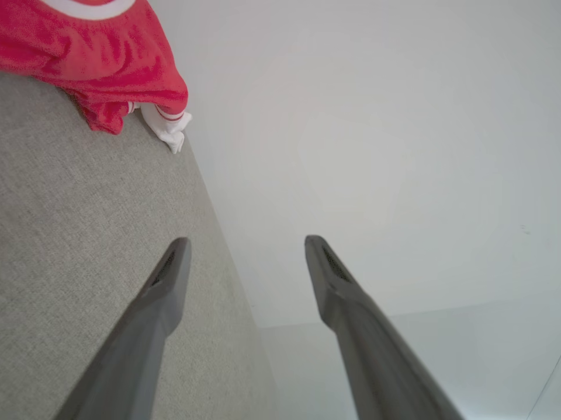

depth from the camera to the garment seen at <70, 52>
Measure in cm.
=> About 12.5cm
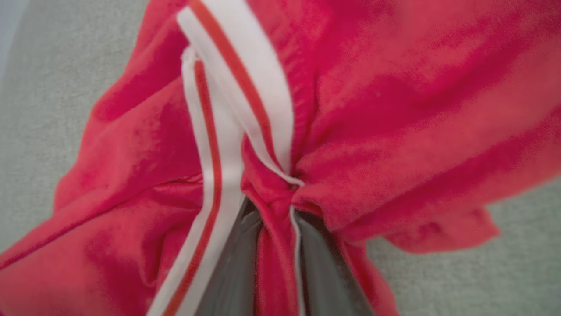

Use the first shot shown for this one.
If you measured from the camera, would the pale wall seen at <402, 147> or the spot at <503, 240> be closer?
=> The pale wall seen at <402, 147>
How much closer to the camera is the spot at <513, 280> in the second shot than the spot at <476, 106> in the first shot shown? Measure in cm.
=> 43.2cm
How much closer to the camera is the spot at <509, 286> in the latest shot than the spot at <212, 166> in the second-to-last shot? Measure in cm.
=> 51.2cm
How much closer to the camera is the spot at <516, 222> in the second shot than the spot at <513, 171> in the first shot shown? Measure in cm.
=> 49.4cm
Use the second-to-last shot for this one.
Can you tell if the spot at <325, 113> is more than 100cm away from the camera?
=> No
